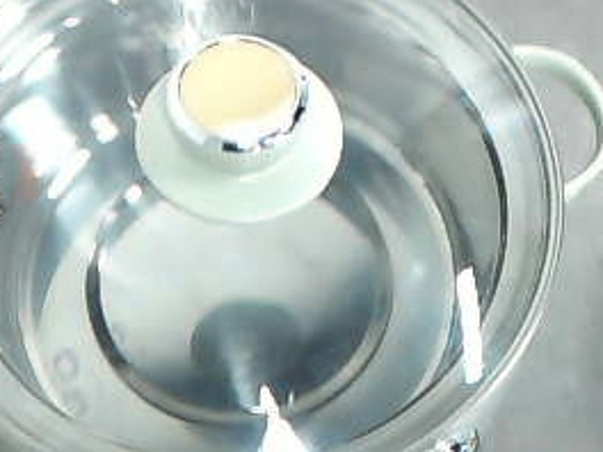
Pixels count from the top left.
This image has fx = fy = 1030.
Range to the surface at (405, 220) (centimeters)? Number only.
49
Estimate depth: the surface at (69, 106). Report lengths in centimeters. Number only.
44
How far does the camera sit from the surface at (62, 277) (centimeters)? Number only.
47
